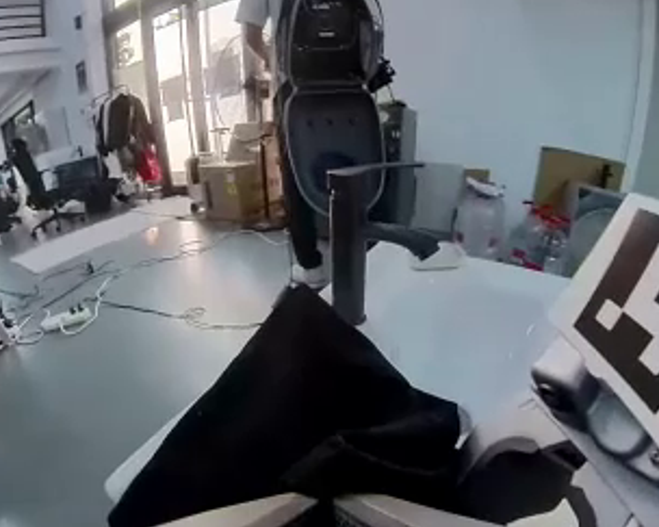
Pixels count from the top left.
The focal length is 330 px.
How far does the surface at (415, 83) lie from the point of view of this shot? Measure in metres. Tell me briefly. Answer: The surface at (415, 83) sits 2.40 meters from the camera.
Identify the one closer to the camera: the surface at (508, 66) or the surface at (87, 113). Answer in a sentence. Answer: Between the surface at (508, 66) and the surface at (87, 113), the lens is nearest to the surface at (508, 66).
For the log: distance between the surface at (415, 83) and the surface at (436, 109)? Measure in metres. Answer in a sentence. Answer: The actual distance between the surface at (415, 83) and the surface at (436, 109) is close to 0.26 meters.
